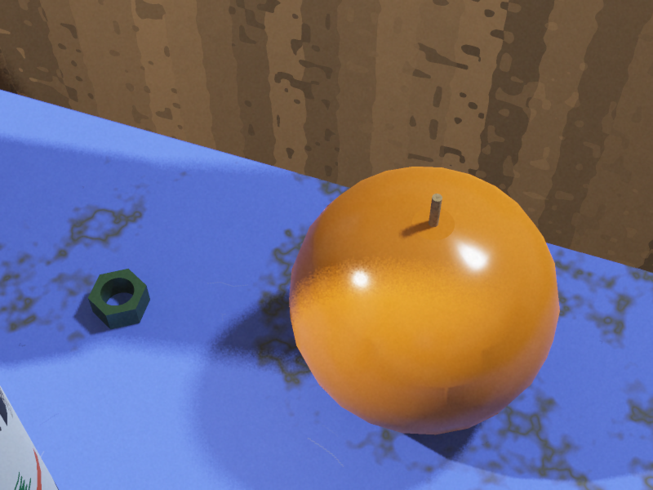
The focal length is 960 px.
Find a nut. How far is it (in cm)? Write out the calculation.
Position in the image: (113, 287)
Endpoints: (90, 305), (148, 292)
Size in the image = √((148 - 90)² + (305 - 292)²) = 59 px
Actual size ≈ 1.8 cm
Distance from the camera = focal length × actual size / size in the image = 960 × 1.8 / 59 = 29.3 cm
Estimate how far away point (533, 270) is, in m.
0.245
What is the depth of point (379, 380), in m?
0.240
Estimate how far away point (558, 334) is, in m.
0.303
